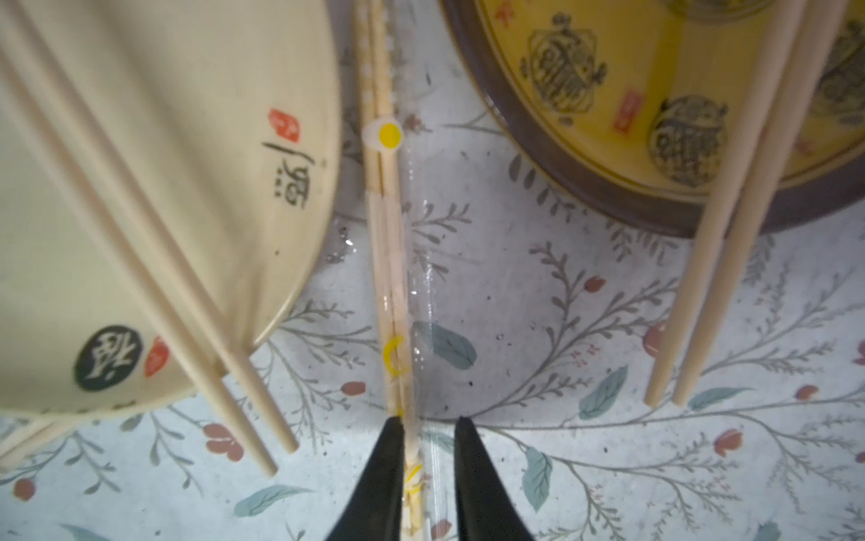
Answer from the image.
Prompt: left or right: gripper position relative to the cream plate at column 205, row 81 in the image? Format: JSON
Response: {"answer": "right"}

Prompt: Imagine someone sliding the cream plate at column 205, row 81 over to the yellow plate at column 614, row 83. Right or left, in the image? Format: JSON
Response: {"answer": "right"}

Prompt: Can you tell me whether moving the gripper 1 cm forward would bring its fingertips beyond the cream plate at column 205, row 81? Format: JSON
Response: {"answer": false}

